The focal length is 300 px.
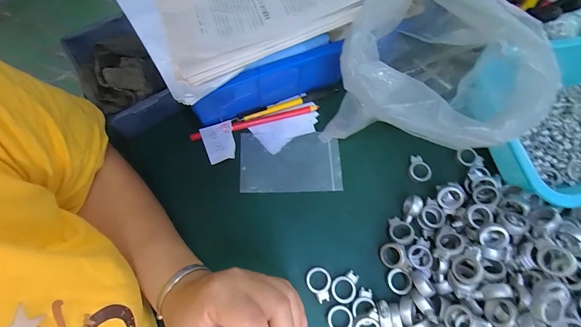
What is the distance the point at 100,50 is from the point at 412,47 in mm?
403

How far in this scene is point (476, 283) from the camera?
0.927 feet

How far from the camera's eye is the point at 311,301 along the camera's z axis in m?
0.313

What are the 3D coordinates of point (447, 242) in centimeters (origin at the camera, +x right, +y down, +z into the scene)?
(16.8, 8.4, 32.0)

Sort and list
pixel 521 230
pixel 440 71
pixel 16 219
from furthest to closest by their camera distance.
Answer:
pixel 440 71, pixel 521 230, pixel 16 219

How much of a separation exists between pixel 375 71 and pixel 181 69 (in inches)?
7.65

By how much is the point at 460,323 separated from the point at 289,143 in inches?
10.31

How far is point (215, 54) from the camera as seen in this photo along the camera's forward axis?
299mm

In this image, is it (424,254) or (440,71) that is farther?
(440,71)

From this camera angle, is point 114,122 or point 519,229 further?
point 114,122

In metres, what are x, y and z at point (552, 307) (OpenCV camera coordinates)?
(0.220, 0.121, 0.251)

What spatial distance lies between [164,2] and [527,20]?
0.363m

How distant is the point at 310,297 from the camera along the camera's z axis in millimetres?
314

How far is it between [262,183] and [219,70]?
13.9 centimetres

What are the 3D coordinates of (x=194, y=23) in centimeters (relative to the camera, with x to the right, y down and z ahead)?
(-10.9, -15.9, 34.1)

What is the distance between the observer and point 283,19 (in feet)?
1.023

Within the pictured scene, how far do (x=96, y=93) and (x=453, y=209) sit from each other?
0.436 m

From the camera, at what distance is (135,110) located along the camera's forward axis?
0.344 m

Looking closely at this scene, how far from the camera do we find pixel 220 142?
0.375m

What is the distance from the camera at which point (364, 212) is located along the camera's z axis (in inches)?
13.92

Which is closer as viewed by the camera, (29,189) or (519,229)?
(29,189)

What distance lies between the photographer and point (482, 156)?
1.225 feet

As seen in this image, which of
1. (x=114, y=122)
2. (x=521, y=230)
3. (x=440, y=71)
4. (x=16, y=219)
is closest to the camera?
(x=16, y=219)
